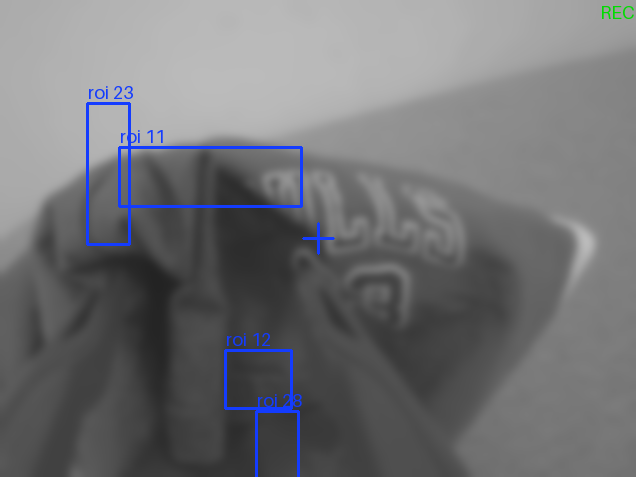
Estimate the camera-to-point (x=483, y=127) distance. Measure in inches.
13.2

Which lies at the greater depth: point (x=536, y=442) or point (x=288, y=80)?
point (x=288, y=80)

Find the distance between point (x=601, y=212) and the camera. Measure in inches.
10.5

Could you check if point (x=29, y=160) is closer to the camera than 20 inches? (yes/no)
Yes.

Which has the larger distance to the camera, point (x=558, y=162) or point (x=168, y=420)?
point (x=558, y=162)

